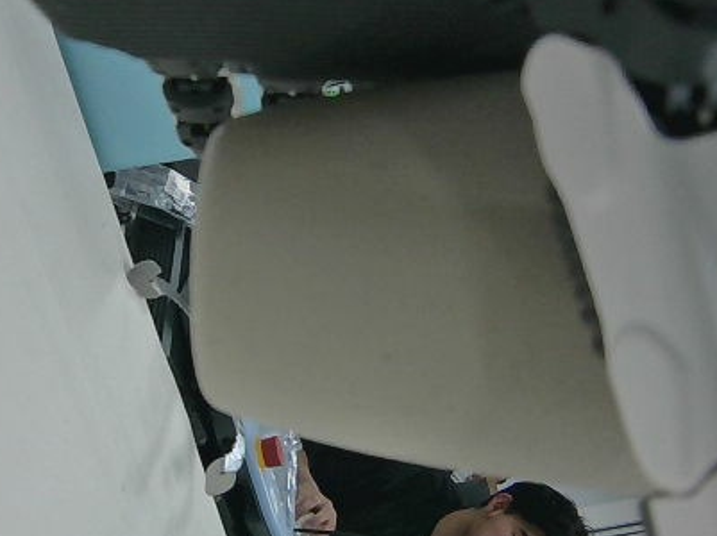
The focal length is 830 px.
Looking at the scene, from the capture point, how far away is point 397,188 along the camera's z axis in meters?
0.11

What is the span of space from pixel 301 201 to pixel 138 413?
430 millimetres

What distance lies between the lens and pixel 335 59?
10.2 cm

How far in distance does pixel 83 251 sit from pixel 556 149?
0.43m

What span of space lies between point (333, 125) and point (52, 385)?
12.89 inches

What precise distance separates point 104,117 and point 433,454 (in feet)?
1.52

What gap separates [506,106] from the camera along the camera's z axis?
0.11m

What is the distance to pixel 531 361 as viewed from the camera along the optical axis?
4.07 inches

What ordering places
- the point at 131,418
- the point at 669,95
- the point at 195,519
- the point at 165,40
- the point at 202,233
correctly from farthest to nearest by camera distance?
the point at 195,519, the point at 131,418, the point at 202,233, the point at 165,40, the point at 669,95

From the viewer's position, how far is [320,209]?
112mm

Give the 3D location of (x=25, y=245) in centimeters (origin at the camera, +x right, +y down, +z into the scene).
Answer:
(-16.6, -1.1, 40.1)

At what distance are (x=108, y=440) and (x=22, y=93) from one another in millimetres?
196

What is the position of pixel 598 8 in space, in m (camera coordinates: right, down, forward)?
(0.021, -0.022, 0.074)

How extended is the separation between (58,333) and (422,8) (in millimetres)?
370

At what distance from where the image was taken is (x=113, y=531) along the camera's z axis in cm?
43.3

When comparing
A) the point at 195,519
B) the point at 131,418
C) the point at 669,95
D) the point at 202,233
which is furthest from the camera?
the point at 195,519

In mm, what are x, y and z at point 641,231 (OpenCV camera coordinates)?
(25, -3, 76)

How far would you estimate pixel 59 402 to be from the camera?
401 millimetres

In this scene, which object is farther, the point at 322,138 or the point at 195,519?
the point at 195,519

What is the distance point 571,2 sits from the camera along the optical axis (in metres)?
0.08

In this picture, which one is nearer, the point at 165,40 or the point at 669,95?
the point at 669,95

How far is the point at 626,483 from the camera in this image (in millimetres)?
106
